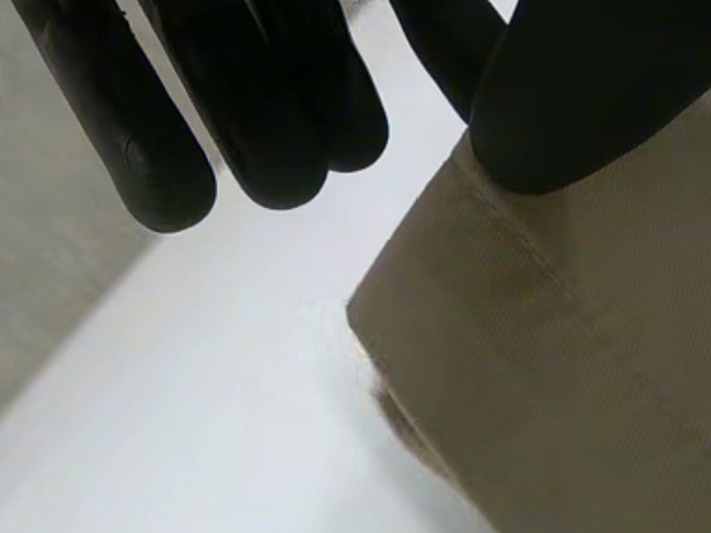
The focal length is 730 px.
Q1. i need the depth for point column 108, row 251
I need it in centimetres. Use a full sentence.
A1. Measured from the camera, point column 108, row 251 is 71.3 cm away.

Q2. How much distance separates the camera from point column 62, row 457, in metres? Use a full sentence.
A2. Seen from the camera, point column 62, row 457 lies at a depth of 0.552 m.

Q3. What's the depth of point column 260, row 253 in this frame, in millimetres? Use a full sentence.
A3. From the viewpoint of this photo, point column 260, row 253 is 533 mm away.

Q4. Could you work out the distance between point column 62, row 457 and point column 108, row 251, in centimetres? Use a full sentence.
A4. Measured in 3D, the distance from point column 62, row 457 to point column 108, row 251 is 22.5 cm.

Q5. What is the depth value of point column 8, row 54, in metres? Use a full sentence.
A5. The distance from the camera to point column 8, row 54 is 0.623 m.

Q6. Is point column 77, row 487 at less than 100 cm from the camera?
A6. Yes.

